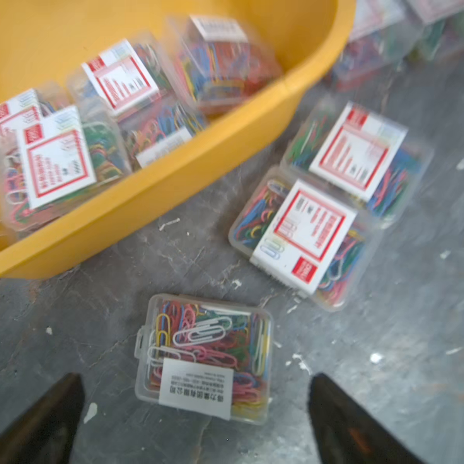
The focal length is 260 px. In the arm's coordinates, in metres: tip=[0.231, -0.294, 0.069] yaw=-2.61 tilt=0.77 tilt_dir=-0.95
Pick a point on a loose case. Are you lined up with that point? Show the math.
Loose case: pixel (205, 353)
Where the gripper would land, going straight down: (203, 364)
Gap right in the image: about 0.000 m
Gap up in the image: about 0.004 m
Image right, in the arm's axes = (cos(yaw), sin(yaw)) = (cos(-2.61), sin(-2.61)) = (-0.862, -0.507)
Image up, in the arm's axes = (-sin(yaw), cos(yaw)) = (0.507, -0.862)
Move = gap right * image right + gap up * image up = 0.000 * (-0.862, -0.507) + 0.004 * (0.507, -0.862) = (0.002, -0.003) m
Goal = tip + move = (0.231, -0.294) + (0.002, -0.003) = (0.233, -0.297) m
Distance to move = sqrt(0.002^2 + (-0.003)^2) = 0.004 m
Lined up (within 0.02 m)? 0.004 < 0.02, so yes
